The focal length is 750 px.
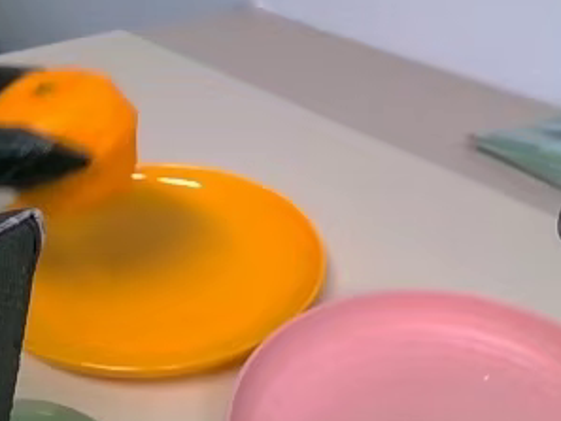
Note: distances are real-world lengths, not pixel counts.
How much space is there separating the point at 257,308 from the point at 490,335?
4.61 inches

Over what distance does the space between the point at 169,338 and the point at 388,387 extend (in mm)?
108

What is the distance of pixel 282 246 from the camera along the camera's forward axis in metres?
0.443

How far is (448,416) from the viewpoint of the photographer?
0.338 meters

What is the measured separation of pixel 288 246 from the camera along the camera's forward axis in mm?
442

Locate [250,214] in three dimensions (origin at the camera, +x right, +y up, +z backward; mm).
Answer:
(-19, -2, -468)

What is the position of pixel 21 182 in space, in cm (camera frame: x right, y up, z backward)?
(-11.2, 1.2, -31.5)

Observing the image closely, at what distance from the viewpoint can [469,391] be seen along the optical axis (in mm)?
351

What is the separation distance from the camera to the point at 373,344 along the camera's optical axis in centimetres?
37.4

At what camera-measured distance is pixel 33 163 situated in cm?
31.1

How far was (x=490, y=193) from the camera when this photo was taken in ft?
1.746

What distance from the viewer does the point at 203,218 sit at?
47.1 centimetres

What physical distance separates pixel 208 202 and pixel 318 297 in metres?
0.109

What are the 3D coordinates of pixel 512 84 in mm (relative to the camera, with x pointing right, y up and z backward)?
(211, 116, -695)

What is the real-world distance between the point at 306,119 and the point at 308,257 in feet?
0.746

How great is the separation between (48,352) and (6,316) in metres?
0.278

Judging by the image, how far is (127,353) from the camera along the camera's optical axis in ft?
1.163
